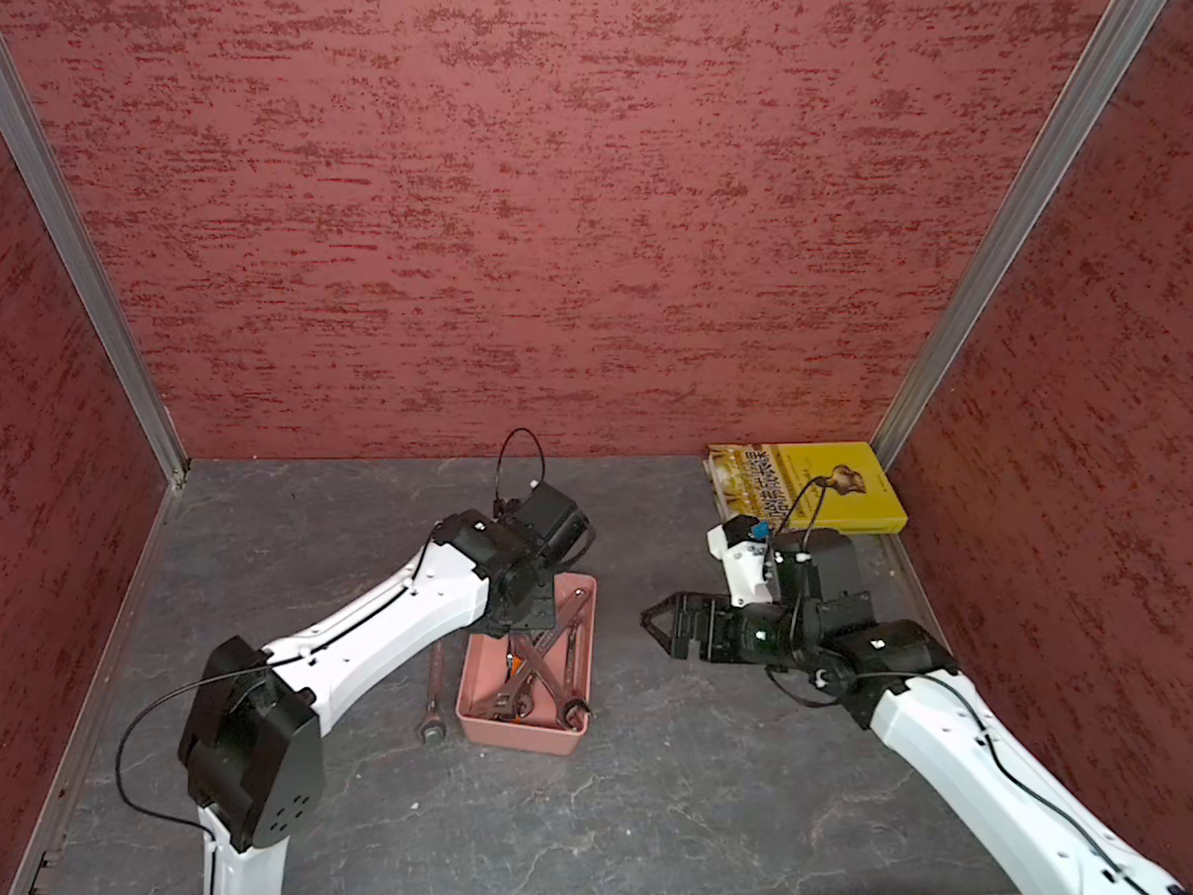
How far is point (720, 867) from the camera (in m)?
0.830
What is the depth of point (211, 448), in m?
1.250
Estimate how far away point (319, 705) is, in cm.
48.7
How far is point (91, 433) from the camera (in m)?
1.030
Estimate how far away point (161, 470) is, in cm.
123.7
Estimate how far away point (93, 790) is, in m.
0.886
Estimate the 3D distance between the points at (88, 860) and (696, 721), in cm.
75.0
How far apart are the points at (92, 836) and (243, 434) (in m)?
0.643
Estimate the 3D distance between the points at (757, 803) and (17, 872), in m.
0.891
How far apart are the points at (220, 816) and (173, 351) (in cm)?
79.1
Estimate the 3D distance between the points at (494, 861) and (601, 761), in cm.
17.9
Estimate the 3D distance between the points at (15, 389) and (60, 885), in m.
0.574
